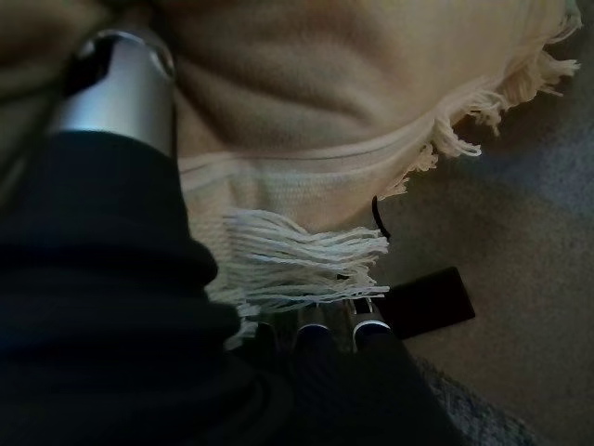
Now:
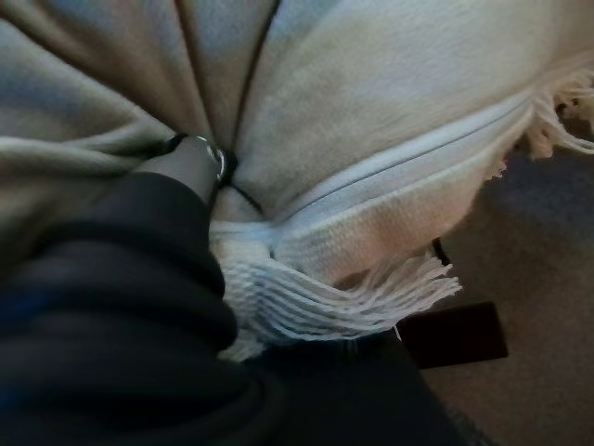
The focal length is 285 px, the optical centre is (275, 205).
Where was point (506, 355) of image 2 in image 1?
[473, 316]
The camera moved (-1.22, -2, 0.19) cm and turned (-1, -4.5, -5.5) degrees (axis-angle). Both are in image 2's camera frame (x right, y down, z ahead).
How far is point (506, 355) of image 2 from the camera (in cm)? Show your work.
In image 1: (473, 316)
Lens distortion: small
Corrected for the turn = (473, 316) rotated by (1, 4.5, 5.5) degrees = (494, 337)
Shift in y = 337 - 355 = -18 px
Pixels from centre = 337 - 205 = 132 px
Depth = (focal length * move down - pixels from centre * move ahead) / shift = (285 * (-2) - 132 * 0.19) / (-18) = (-570 - 25.08) / (-18) = -595.08 / (-18) = 33.1 cm
